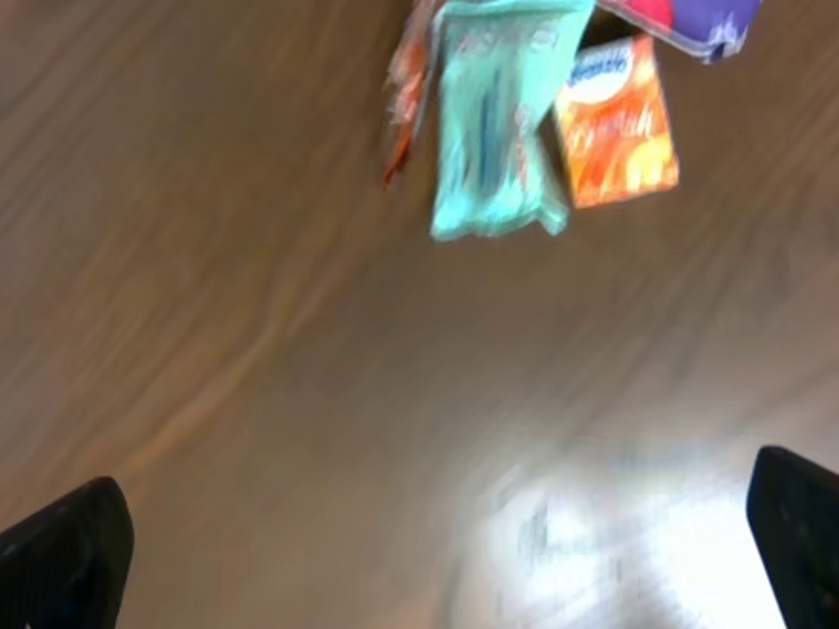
Fingertips to the orange snack packet at 612,120: how far, in centimetres? A rough figure will do.
27 cm

how far ahead of the gripper tips is the green packet at 512,31 along its axis
Measure in centimetres. A rough figure will do.
25 cm

Is the green packet at 512,31 further left than the gripper is? Return a boolean.
false

Does the robot need to move its hand up or down, as its camera sees things, to point at the green packet at 512,31?
up

